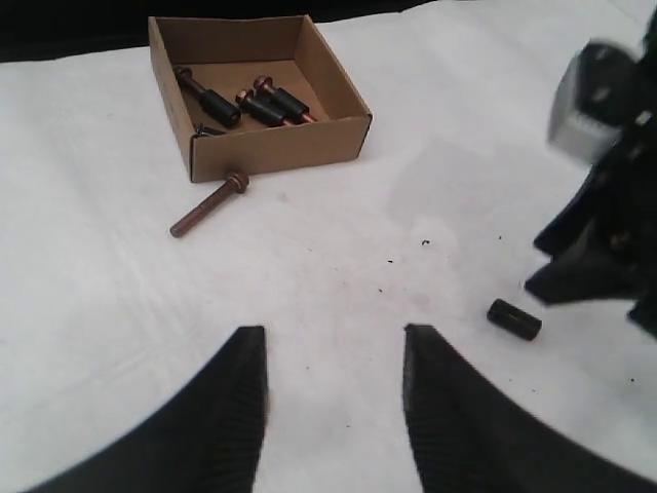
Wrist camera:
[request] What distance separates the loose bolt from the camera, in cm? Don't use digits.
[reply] thirty-seven centimetres
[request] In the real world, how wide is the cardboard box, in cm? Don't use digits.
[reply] fifteen centimetres
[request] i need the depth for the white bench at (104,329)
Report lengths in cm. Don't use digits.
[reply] thirty-one centimetres
